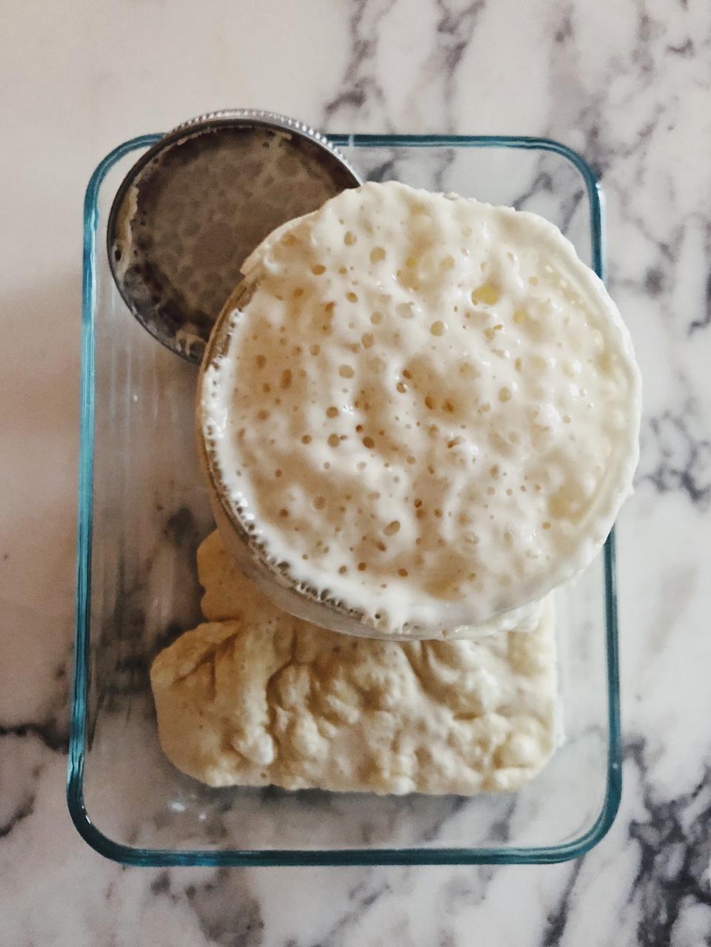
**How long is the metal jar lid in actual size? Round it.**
0.08 metres

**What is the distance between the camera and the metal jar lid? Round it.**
0.46 metres

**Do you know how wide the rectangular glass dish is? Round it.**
0.17 metres

